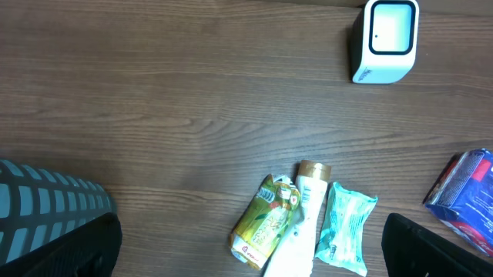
The gripper needs to line up with the white barcode scanner at (384, 35); what side-to-side move does that take? Report lengths in centimeters. 22.1cm to the right.
to reach the gold cap at (312, 169) do the jaws go right? Yep.
Say whether the packet at (263, 225) is less than 38cm from the pincer tips. Yep.
Would a 10cm advance of the TCP along its approach vector fall short of the gold cap at (312, 169)? Yep.
